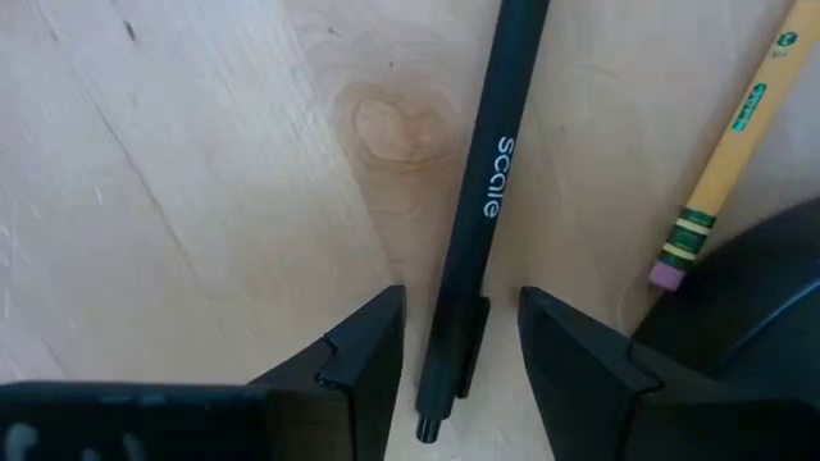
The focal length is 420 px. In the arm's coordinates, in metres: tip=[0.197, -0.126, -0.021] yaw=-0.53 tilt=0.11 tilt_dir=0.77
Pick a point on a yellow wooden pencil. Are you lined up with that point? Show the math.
Yellow wooden pencil: pixel (718, 167)
Spot straight below the gripper: (452, 307)
Offset right in the image ~ 0.059 m
Offset up in the image ~ 0.037 m
Image right, in the arm's axes = (cos(yaw), sin(yaw)) = (cos(-0.53), sin(-0.53)) = (0.863, -0.506)
Image up, in the arm's axes = (-sin(yaw), cos(yaw)) = (0.506, 0.863)
Move = offset right * image right + offset up * image up = 0.059 * (0.863, -0.506) + 0.037 * (0.506, 0.863) = (0.070, 0.002) m
Goal = tip + move = (0.197, -0.126) + (0.070, 0.002) = (0.267, -0.124) m
Distance to move = sqrt(0.070**2 + 0.002**2) = 0.070 m
Lined up (within 0.02 m)? 0.070 >= 0.02, so no
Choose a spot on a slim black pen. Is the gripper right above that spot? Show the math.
Slim black pen: pixel (481, 219)
Spot straight below the gripper: (452, 307)
Offset right in the image ~ 0.005 m
Offset up in the image ~ 0.025 m
Image right, in the arm's axes = (cos(yaw), sin(yaw)) = (cos(-0.53), sin(-0.53)) = (0.863, -0.506)
Image up, in the arm's axes = (-sin(yaw), cos(yaw)) = (0.506, 0.863)
Move = offset right * image right + offset up * image up = 0.005 * (0.863, -0.506) + 0.025 * (0.506, 0.863) = (0.017, 0.019) m
Goal = tip + move = (0.197, -0.126) + (0.017, 0.019) = (0.214, -0.107) m
Distance to move = sqrt(0.017**2 + 0.019**2) = 0.025 m
Lined up (within 0.02 m)? 0.025 >= 0.02, so no
